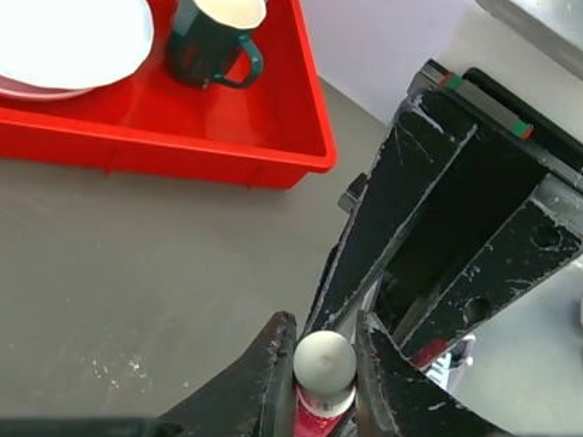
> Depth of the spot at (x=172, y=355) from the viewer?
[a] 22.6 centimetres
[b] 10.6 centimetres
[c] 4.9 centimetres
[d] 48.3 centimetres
[d]
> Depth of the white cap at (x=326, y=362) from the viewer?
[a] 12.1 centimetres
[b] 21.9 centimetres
[a]
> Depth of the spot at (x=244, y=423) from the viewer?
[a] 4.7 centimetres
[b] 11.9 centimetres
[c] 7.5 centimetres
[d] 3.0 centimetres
[c]
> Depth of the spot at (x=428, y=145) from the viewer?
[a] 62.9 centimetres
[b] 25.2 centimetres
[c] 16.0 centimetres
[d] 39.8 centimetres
[c]
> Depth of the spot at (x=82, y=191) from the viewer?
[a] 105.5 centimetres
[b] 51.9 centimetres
[b]
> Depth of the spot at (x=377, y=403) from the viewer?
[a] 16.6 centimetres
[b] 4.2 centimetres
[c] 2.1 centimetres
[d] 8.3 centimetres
[d]
